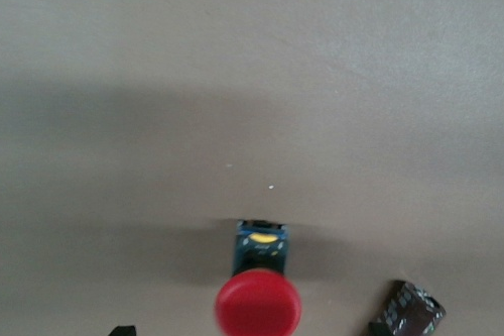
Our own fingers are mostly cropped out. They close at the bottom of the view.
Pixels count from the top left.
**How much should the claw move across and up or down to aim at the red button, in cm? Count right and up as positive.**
0.1, 1.0

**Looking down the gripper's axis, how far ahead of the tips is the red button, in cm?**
0.5

